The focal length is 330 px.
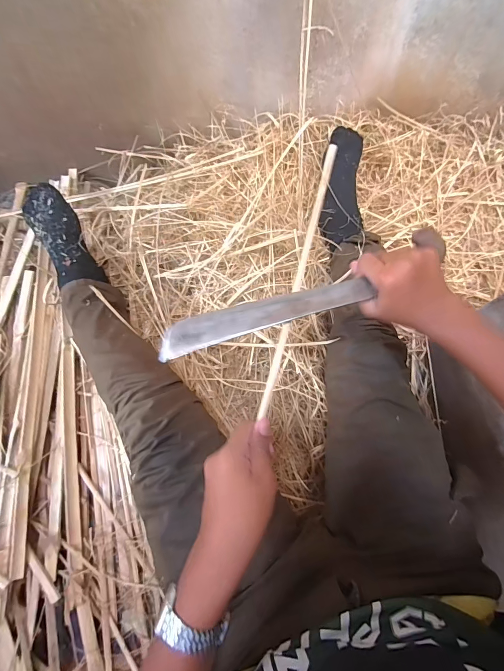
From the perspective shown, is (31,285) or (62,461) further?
(31,285)

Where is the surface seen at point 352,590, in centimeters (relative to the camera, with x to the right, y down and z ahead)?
(10.1, 25.1, 31.6)

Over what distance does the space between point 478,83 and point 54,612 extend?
1398 millimetres

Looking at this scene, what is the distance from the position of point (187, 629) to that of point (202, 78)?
0.876 metres

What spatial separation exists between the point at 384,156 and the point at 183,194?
48.7 centimetres

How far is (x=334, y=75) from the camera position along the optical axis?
2.321 feet

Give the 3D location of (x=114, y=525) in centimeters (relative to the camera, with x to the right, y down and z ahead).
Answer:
(-26.4, 37.4, 66.4)

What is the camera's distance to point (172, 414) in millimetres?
495

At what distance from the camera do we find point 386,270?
373 millimetres

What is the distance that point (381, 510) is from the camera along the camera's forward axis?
1.272 feet

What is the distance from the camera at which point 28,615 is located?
1.949 ft

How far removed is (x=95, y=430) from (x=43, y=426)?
0.094 meters

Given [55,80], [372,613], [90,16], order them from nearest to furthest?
[372,613] < [90,16] < [55,80]

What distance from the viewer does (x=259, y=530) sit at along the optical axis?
29.3 cm

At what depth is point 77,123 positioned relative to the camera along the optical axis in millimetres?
778

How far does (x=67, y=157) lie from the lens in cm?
85.7

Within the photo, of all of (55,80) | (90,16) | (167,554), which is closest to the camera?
(167,554)

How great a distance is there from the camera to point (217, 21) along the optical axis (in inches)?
23.73

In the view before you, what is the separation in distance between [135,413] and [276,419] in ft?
0.855

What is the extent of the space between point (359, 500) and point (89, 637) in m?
0.568

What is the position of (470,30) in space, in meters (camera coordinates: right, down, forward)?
(0.441, -0.610, 0.637)

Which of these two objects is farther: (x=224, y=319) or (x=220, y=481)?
(x=224, y=319)

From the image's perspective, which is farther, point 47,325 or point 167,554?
point 47,325
